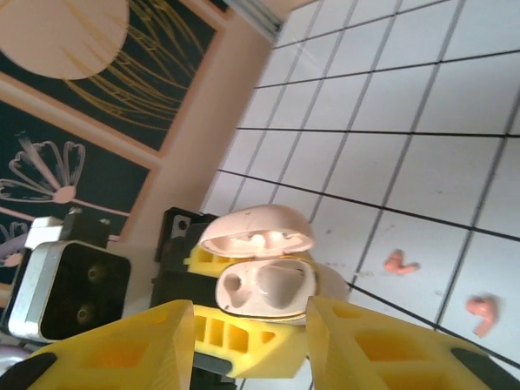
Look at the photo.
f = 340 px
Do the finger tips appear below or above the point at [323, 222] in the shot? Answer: below
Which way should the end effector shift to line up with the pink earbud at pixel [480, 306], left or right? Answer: right
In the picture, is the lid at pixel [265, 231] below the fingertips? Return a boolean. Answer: false
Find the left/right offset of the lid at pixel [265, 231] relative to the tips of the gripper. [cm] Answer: right 0.6
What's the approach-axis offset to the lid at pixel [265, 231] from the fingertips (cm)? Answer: 3.5
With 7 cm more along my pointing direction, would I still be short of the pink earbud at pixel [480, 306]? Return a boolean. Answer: true
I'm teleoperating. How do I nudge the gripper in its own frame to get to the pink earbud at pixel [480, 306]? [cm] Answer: right 20.6, then down 15.2, then forward 15.2
